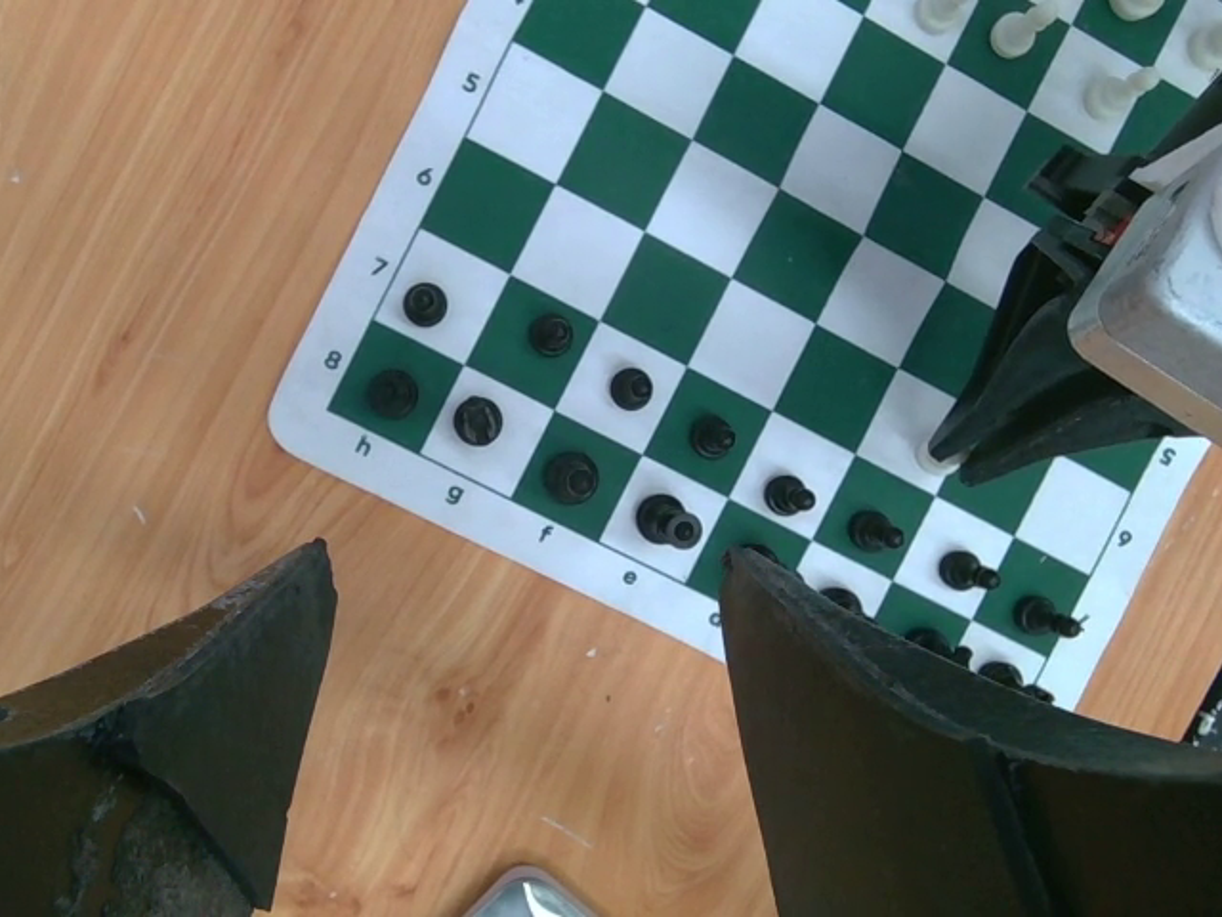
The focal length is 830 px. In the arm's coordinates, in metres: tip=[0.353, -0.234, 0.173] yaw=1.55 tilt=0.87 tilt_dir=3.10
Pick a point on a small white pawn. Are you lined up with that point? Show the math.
Small white pawn: at (1112, 94)
Going straight down, the gripper lands at: (512, 506)
Gap right in the picture ≈ 0.229 m
Gap up in the picture ≈ 0.162 m
Picture right, in the arm's axes = (cos(yaw), sin(yaw)) = (cos(1.55), sin(1.55)) = (0.021, 1.000)
Picture up, in the arm's axes = (-sin(yaw), cos(yaw)) = (-1.000, 0.021)
Move = gap right · picture right + gap up · picture up = 0.229 · (0.021, 1.000) + 0.162 · (-1.000, 0.021) = (-0.157, 0.232) m
New position = tip + move = (0.353, -0.234) + (-0.157, 0.232) = (0.196, -0.002) m
Distance to move = √((-0.157)² + 0.232²) = 0.280 m
Lined up (within 0.02 m)? 0.280 ≥ 0.02, so no
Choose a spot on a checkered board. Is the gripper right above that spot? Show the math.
Checkered board: at (718, 176)
Going straight down, the gripper lands at: (512, 506)
Gap right in the picture ≈ 0.075 m
Gap up in the picture ≈ 0.124 m
Picture right, in the arm's axes = (cos(yaw), sin(yaw)) = (cos(1.55), sin(1.55)) = (0.021, 1.000)
Picture up, in the arm's axes = (-sin(yaw), cos(yaw)) = (-1.000, 0.021)
Move = gap right · picture right + gap up · picture up = 0.075 · (0.021, 1.000) + 0.124 · (-1.000, 0.021) = (-0.122, 0.078) m
New position = tip + move = (0.353, -0.234) + (-0.122, 0.078) = (0.231, -0.156) m
Distance to move = √((-0.122)² + 0.078²) = 0.145 m
Lined up (within 0.02 m)? 0.145 ≥ 0.02, so no
